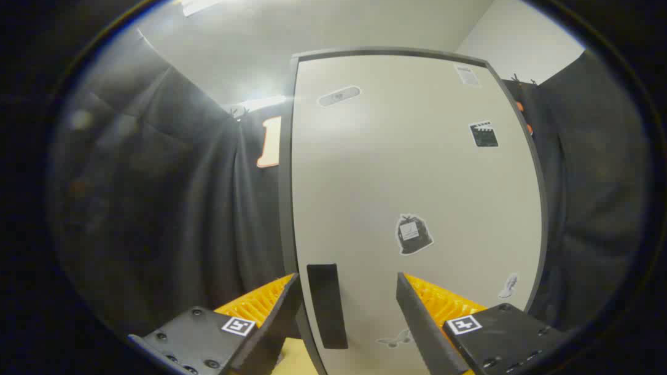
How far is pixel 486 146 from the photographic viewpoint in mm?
187

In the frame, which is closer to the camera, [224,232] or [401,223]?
[401,223]

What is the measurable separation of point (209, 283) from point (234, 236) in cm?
24.9

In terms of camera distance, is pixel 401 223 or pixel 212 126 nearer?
pixel 401 223

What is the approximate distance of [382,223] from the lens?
18.7 centimetres

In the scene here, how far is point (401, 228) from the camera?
0.183m

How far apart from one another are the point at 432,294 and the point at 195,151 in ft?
2.699

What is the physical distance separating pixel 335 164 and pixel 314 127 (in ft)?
0.192

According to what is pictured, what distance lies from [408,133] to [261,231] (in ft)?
2.155

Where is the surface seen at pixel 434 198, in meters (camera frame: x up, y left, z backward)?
(-0.012, -0.101, -0.185)

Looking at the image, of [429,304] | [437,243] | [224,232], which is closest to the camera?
[429,304]

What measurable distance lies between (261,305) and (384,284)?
0.129 meters

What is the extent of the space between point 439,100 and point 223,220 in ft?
2.613

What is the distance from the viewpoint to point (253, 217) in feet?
2.355

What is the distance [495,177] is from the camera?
7.02 inches

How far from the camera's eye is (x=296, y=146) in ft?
0.713

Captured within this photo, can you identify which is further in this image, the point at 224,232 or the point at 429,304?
the point at 224,232

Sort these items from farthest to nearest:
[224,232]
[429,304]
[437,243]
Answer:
[224,232] > [437,243] > [429,304]

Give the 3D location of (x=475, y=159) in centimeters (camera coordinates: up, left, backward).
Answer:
(3.9, -16.0, -18.6)

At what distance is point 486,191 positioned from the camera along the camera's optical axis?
0.177m

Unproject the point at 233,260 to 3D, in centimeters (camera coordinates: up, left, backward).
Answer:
(-31.9, 40.0, -67.3)

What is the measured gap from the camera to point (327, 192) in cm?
20.1

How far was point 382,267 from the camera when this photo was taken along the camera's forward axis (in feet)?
0.580
